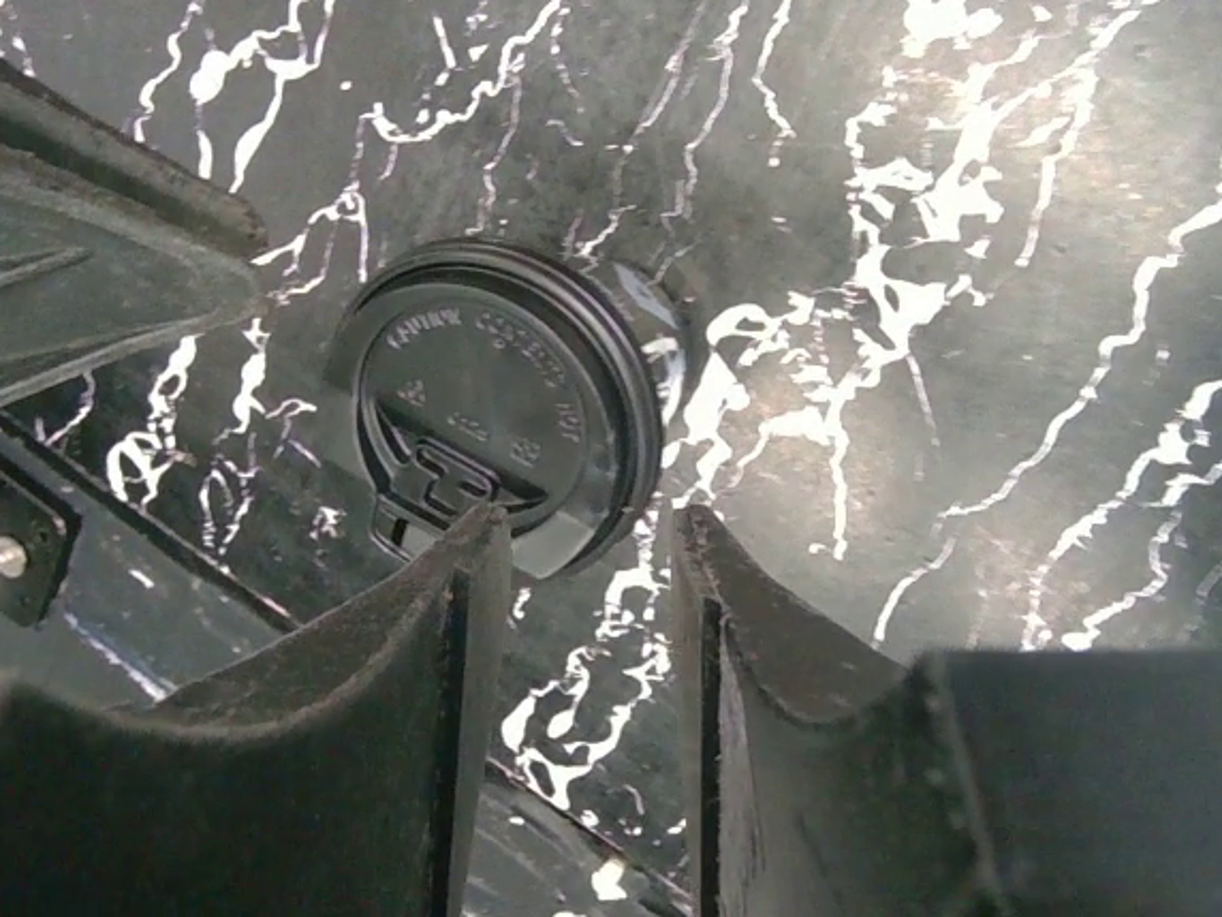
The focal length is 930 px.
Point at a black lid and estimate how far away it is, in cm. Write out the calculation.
Location: (494, 405)
Endpoints: (328, 382), (660, 431)
Size in the image = √((660 − 328)² + (431 − 382)²) = 336 px
True size ≈ 8.4 cm
Distance from the camera = focal length × true size / size in the image = 930 × 8.4 / 336 = 23.2 cm
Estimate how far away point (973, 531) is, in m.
0.299
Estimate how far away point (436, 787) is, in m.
0.101
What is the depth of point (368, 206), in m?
0.334
